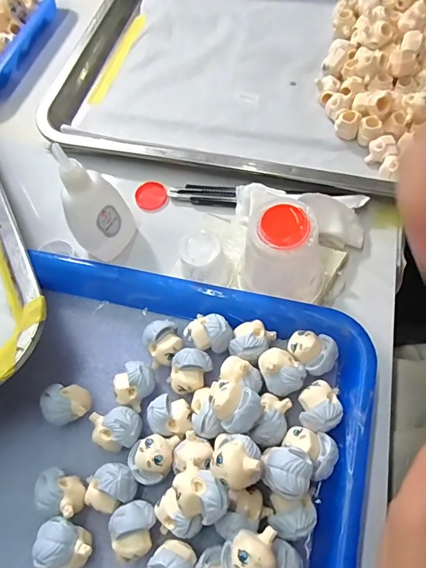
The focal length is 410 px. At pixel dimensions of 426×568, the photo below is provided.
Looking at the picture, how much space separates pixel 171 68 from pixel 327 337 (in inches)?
12.02

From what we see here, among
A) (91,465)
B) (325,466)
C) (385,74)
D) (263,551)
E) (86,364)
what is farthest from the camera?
(385,74)

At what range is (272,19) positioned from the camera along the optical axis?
0.414 meters

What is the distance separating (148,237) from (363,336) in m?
0.172

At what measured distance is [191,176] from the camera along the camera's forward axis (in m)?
0.340

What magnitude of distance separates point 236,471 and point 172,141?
273 millimetres

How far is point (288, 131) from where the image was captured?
351mm

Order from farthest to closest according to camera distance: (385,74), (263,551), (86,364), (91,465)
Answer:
(385,74), (86,364), (91,465), (263,551)

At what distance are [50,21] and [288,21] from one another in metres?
0.257

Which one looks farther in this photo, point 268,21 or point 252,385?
point 268,21

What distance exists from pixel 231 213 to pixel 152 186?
0.071m

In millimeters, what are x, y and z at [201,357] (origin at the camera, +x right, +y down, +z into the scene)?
(-7, 44, 245)

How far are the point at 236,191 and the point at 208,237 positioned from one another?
7.1cm

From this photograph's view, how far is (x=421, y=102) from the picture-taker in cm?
30.7

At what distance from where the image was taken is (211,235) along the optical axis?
26.2 centimetres

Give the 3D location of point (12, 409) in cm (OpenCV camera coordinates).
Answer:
(-12.8, 8.0, 26.1)

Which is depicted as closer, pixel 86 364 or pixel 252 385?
pixel 252 385

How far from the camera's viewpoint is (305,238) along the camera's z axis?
226 millimetres

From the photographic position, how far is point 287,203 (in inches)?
9.27

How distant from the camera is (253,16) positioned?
421 millimetres

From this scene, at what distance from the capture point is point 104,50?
16.29 inches

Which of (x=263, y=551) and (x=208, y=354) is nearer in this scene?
(x=263, y=551)

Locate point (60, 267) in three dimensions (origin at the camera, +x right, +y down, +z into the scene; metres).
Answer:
(-0.105, -0.012, 0.284)
